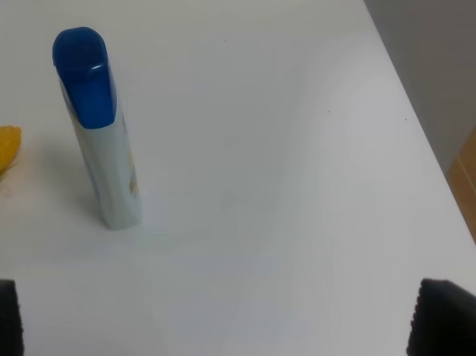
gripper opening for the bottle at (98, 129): 3.2 cm.
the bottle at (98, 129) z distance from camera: 32.2 cm.
